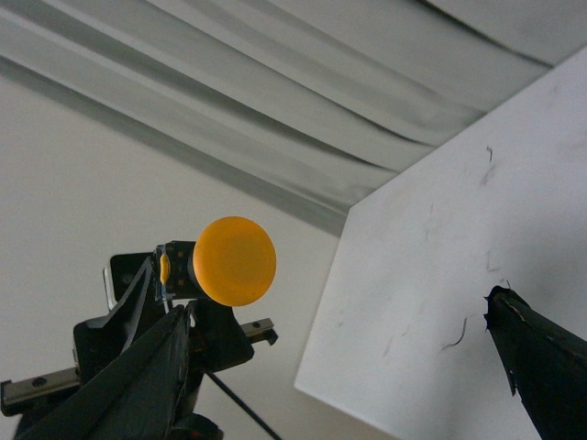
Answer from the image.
What distance is pixel (436, 426) from the camera at? Round it.
16 inches.
distance from camera to pixel (417, 141)? Round it.
Its depth is about 27 inches.
Please compare pixel (571, 383) and pixel (409, 130) and say which is nearer to the camera.
Going with pixel (571, 383).
